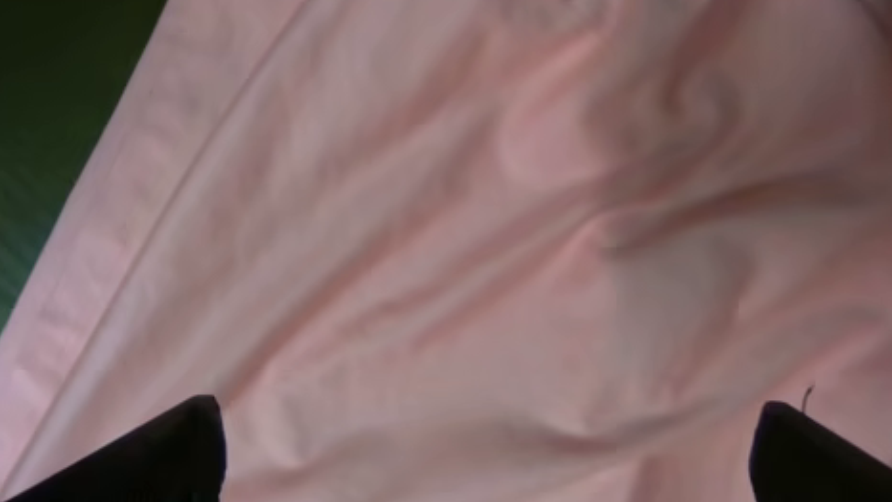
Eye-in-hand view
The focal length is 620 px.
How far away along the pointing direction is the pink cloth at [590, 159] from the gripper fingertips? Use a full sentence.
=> The forward offset of the pink cloth from the gripper's fingertips along the tool axis is 0.156 metres.
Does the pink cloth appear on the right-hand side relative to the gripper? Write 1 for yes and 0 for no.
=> 1
